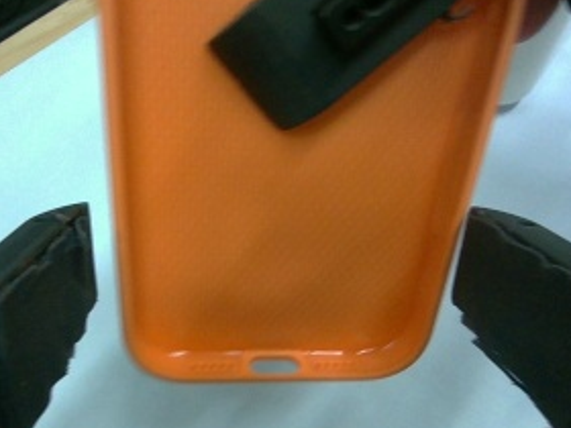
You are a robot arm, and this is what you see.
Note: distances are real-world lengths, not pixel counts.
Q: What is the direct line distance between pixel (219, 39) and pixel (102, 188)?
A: 20.4 centimetres
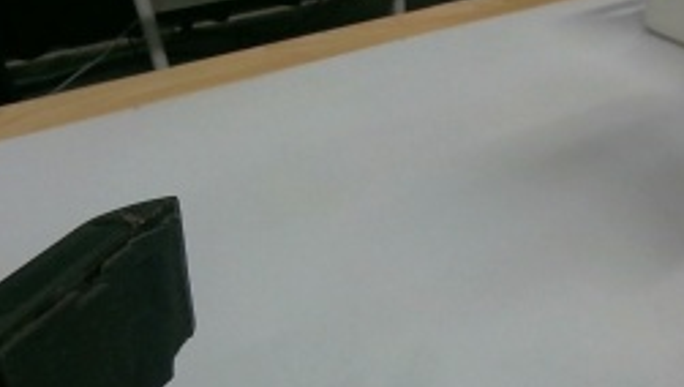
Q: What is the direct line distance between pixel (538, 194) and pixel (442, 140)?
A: 7.1 centimetres
